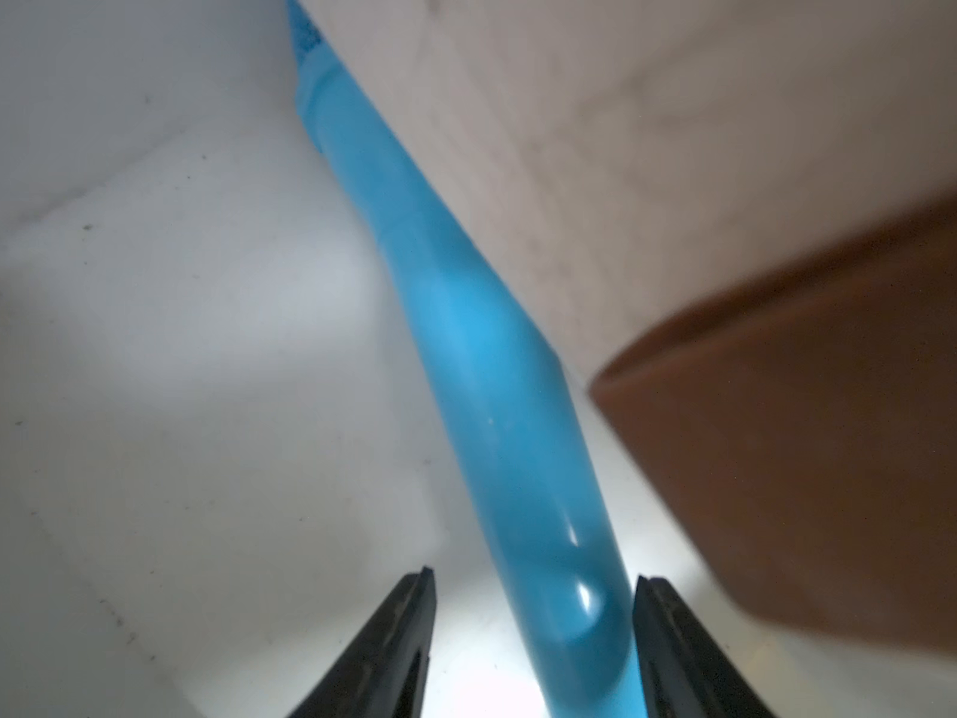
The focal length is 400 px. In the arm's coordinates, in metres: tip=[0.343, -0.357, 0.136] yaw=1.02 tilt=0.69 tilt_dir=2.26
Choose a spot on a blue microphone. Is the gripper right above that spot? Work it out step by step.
Blue microphone: at (500, 403)
Going straight down, the gripper lands at: (533, 594)
Error right in the picture ≈ -0.010 m
Error up in the picture ≈ 0.042 m
Picture right, in the arm's axes = (cos(yaw), sin(yaw)) = (cos(1.02), sin(1.02)) = (0.523, 0.852)
Picture up, in the arm's axes = (-sin(yaw), cos(yaw)) = (-0.852, 0.523)
Move = error right × picture right + error up × picture up = -0.010 × (0.523, 0.852) + 0.042 × (-0.852, 0.523) = (-0.041, 0.013) m
New position = tip + move = (0.343, -0.357) + (-0.041, 0.013) = (0.302, -0.344) m
Distance to move = √((-0.041)² + 0.013²) = 0.043 m
Lined up (within 0.02 m)? 0.043 ≥ 0.02, so no
